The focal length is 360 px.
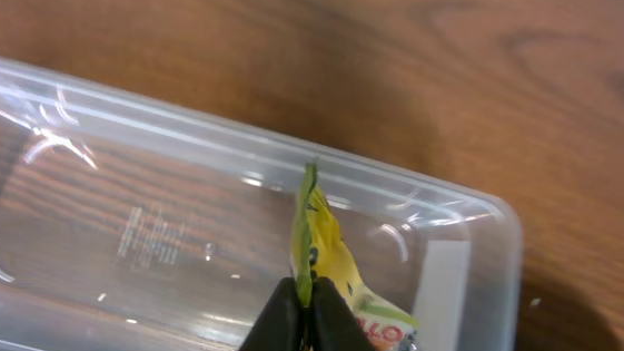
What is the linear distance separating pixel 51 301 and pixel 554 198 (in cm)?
38.5

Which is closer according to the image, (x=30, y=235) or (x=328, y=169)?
(x=328, y=169)

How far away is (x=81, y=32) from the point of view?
0.914 feet

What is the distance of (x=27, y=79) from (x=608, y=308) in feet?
1.362

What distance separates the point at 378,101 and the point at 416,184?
0.128 meters

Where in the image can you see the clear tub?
(115, 189)

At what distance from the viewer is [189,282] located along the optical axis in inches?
9.94

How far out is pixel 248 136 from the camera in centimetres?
17.7

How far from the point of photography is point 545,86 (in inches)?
12.45

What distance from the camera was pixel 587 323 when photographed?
28.2cm

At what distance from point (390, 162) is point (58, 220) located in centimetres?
24.7

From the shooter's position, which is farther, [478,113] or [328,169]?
[478,113]

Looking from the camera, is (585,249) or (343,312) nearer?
(343,312)

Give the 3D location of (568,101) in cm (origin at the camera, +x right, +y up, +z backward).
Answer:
(22.6, 6.5, -31.6)

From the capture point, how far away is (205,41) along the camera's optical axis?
0.949 feet

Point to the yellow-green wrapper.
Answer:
(322, 244)

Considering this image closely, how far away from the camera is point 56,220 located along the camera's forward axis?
0.249 meters

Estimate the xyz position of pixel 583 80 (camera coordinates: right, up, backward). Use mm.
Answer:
(243, 85, -322)

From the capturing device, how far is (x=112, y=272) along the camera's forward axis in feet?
0.813
